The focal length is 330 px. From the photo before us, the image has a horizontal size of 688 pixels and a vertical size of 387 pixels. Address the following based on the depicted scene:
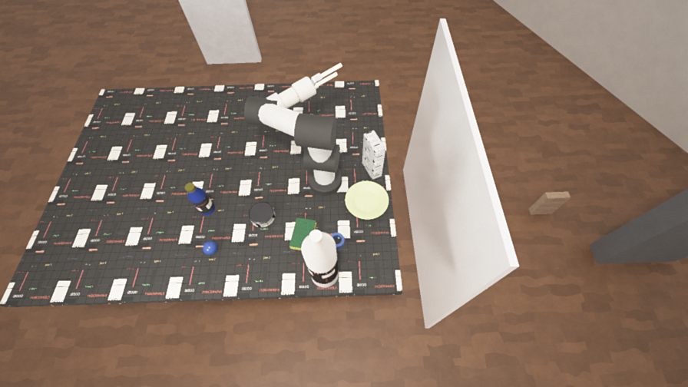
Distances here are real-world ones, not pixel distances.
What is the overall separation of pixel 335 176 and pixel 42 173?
2.19 metres

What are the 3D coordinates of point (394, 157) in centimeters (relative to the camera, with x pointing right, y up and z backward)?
(33.3, 24.2, -218.5)

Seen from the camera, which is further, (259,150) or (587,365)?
(587,365)

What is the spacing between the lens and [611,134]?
2243mm

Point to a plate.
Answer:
(366, 200)

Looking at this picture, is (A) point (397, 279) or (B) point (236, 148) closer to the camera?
(A) point (397, 279)

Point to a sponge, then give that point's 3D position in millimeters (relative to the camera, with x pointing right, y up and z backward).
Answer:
(301, 232), at (-141, -128, -1091)

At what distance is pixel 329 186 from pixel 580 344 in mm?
1490

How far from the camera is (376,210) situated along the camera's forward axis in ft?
3.76

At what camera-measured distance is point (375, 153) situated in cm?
107.7

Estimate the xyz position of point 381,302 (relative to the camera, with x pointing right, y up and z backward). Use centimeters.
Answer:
(19.5, -56.8, -172.6)

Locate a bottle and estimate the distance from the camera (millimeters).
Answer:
(200, 199), 1070 millimeters

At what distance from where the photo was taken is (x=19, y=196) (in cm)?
208.6

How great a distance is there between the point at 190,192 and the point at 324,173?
427 mm

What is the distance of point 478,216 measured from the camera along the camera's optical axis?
94.6cm

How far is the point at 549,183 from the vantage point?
206.4 cm

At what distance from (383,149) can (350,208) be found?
0.23 metres

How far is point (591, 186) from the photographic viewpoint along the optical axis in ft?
6.71

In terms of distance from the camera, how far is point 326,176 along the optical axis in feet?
3.68

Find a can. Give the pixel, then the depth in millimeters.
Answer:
(262, 214), 1115 millimeters

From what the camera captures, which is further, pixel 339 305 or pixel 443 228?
pixel 339 305
